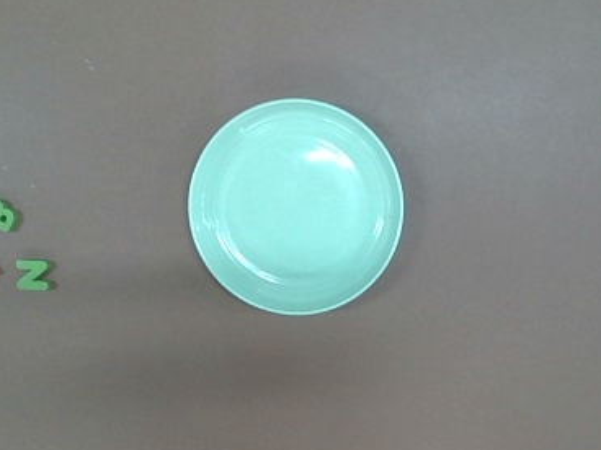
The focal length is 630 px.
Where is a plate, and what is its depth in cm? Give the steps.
Position in the image: (294, 196)
Opposite edges: (188, 207), (402, 207)
Size in pixels = 402 − 188 = 214 px
Physical size ≈ 19.7 cm
Depth = focal length × physical size / size in pixels = 630 × 19.7 / 214 = 58.0 cm
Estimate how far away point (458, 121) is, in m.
0.587
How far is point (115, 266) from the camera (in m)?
0.622
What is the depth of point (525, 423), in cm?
63.3
